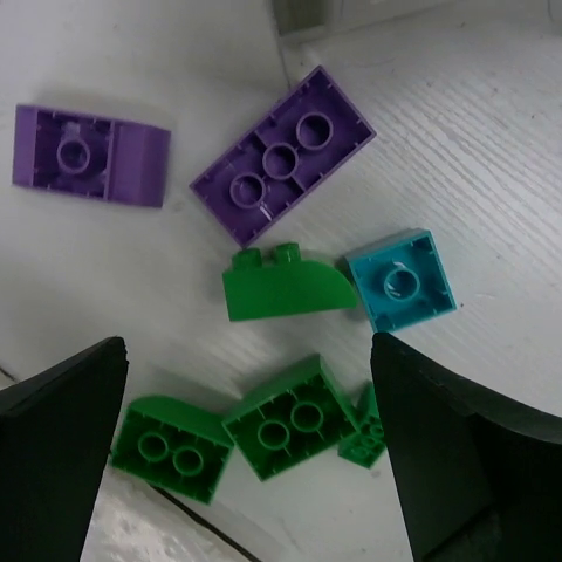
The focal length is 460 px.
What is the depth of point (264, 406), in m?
0.194
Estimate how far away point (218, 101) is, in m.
0.187
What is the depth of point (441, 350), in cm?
19.8
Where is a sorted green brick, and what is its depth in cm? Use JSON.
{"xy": [175, 445], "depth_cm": 19.7}
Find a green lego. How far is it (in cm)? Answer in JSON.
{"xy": [294, 416], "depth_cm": 18.8}
